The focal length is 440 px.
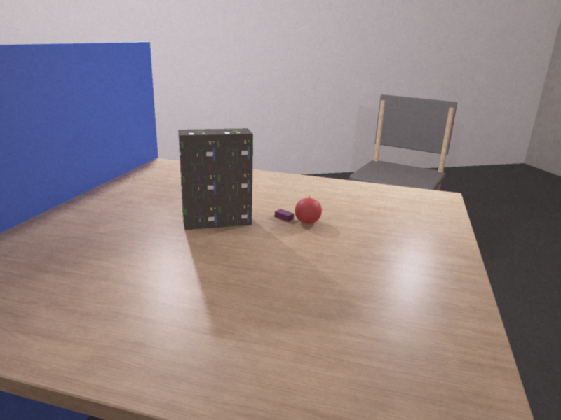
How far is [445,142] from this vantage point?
7.977 feet

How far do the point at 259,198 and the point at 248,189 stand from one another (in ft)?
0.698

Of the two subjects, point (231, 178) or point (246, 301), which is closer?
point (246, 301)

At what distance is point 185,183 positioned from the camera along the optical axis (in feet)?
3.286

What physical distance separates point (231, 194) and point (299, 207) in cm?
16.8

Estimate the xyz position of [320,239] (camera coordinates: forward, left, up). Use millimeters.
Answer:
(1021, -92, -69)

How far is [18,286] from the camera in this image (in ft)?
2.612

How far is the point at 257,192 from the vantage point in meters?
1.301

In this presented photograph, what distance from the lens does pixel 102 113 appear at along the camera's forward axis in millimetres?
1279

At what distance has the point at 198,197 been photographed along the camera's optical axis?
102.1 cm

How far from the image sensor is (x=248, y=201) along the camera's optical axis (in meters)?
1.058

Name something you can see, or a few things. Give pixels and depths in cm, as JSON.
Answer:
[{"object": "box", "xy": [216, 177], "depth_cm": 101.5}, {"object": "block", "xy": [284, 215], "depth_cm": 111.2}]

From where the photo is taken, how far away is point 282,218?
3.670 ft

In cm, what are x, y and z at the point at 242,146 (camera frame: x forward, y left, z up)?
(100.4, 8.6, 14.5)

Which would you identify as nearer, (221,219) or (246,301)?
(246,301)

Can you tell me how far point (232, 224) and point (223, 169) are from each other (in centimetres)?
14.1

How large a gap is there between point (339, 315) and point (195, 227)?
44.6 centimetres

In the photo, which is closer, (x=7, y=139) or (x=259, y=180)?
(x=7, y=139)
